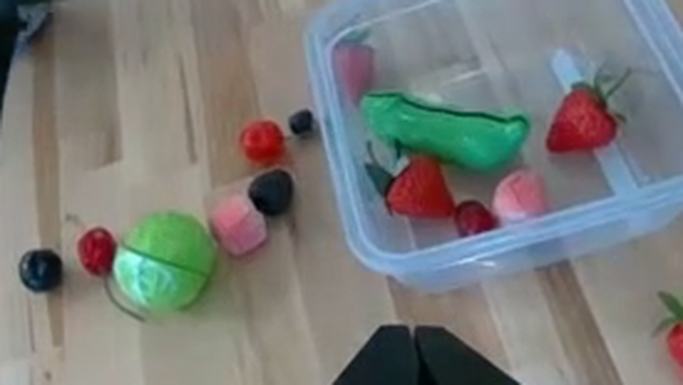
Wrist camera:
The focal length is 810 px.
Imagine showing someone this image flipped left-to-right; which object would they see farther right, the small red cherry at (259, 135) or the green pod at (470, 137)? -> the small red cherry
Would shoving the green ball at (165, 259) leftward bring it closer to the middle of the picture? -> no
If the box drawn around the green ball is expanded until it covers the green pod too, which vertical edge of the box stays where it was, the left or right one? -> left
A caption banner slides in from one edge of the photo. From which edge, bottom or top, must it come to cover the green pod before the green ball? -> top
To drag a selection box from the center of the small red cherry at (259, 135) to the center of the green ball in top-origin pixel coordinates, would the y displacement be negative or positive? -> positive
